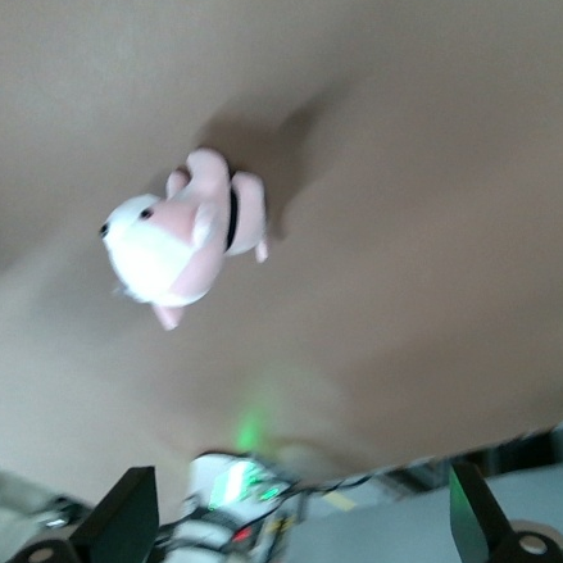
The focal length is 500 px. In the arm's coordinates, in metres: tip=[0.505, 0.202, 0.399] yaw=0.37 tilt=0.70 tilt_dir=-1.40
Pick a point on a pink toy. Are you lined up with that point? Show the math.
Pink toy: at (169, 246)
Spot straight below the gripper: (391, 40)
Offset right in the image ~ -0.180 m
Offset up in the image ~ -0.135 m
Image right, in the arm's axes = (cos(yaw), sin(yaw)) = (cos(0.37), sin(0.37)) = (0.932, 0.362)
Image up, in the arm's axes = (-sin(yaw), cos(yaw)) = (-0.362, 0.932)
Move = offset right * image right + offset up * image up = -0.180 * (0.932, 0.362) + (-0.135) * (-0.362, 0.932) = (-0.119, -0.191) m
New position = tip + move = (0.505, 0.202) + (-0.119, -0.191) = (0.386, 0.011) m
Length of the move = sqrt((-0.119)**2 + (-0.191)**2) = 0.225 m
Lined up (within 0.02 m)? 0.225 >= 0.02, so no
